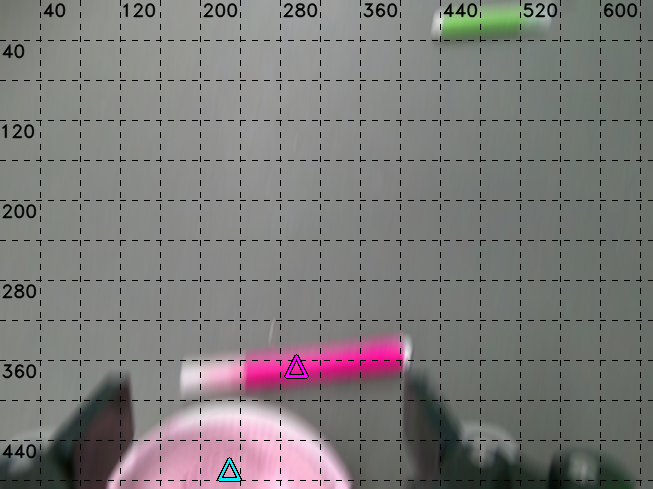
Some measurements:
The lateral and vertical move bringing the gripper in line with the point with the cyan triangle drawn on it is 2 cm left and 6 cm down.
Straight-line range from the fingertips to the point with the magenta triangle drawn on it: 11 cm.
